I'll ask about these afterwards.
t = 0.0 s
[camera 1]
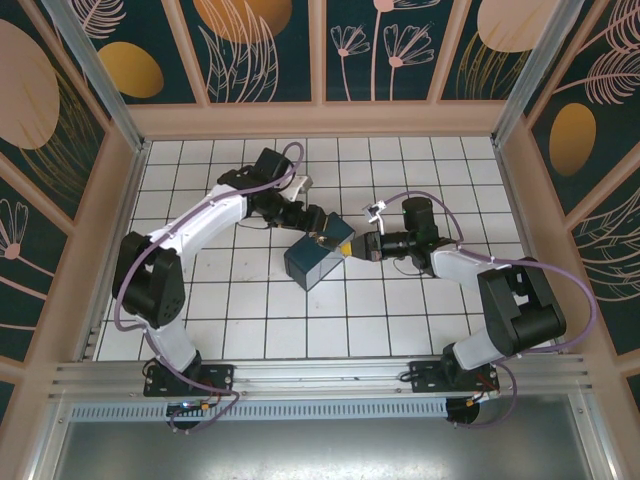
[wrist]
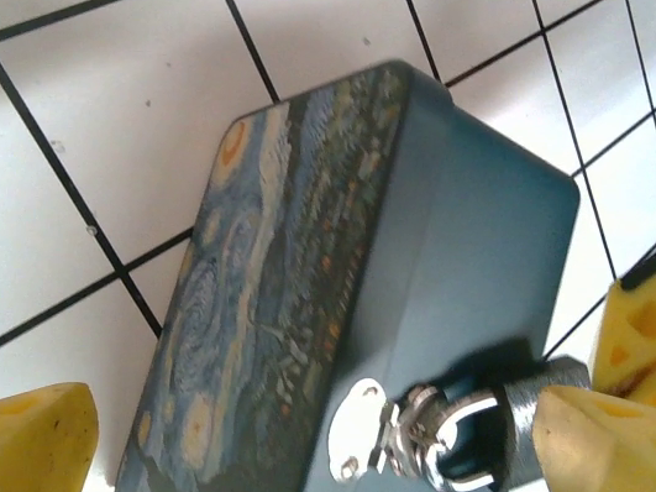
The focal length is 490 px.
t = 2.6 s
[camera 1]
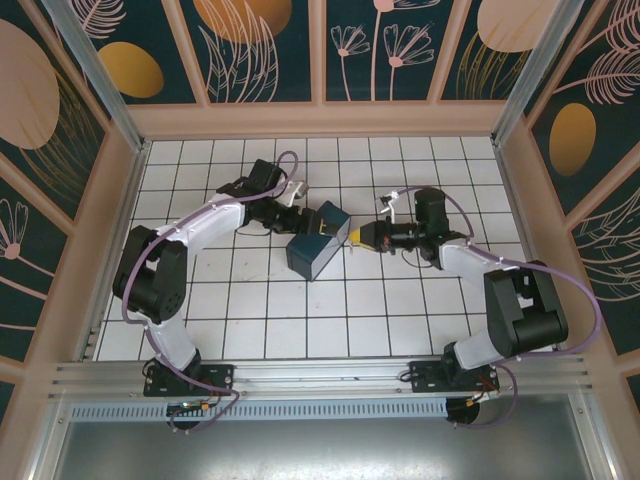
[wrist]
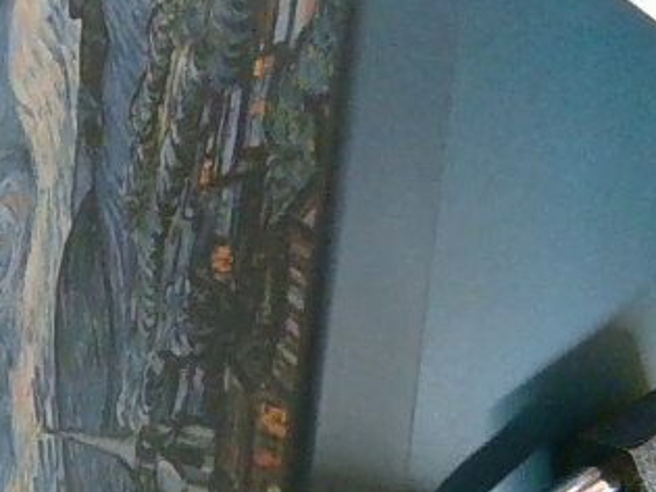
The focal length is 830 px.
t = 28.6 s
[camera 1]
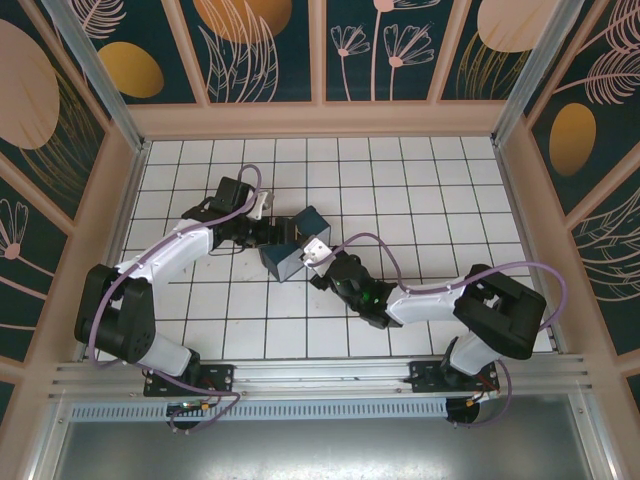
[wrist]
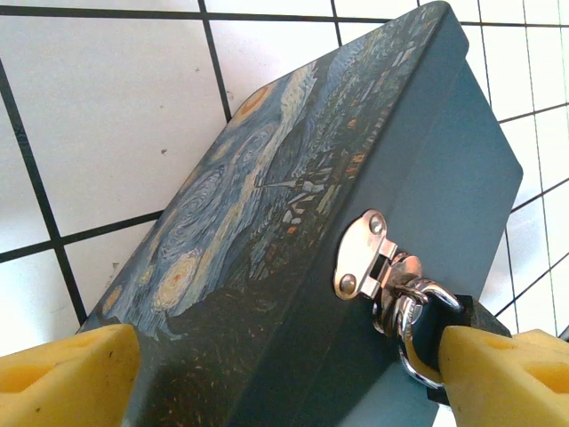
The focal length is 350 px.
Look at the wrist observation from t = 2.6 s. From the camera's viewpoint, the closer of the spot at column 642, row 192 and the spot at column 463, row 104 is the spot at column 463, row 104.
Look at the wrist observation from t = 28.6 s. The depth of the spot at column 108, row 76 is 0.168 m.
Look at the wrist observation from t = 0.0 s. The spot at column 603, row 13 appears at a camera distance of 0.352 m.
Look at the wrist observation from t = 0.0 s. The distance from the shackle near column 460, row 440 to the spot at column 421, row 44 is 0.217 m.
